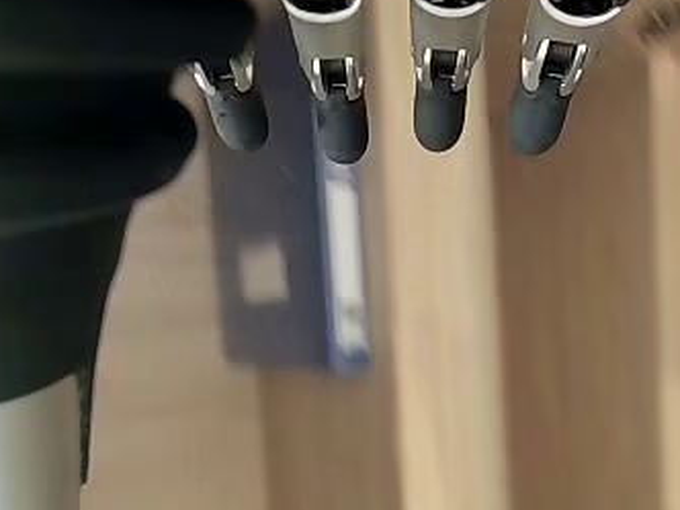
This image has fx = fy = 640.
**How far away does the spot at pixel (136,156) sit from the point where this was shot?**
Its depth is about 2.4 inches.

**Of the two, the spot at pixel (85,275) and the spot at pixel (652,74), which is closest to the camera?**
The spot at pixel (85,275), I think.

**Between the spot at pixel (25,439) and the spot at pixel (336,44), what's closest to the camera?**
It looks like the spot at pixel (25,439) is nearer.

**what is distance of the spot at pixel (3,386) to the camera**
2.2 inches.

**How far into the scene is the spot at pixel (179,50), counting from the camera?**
Maybe 2.4 inches.

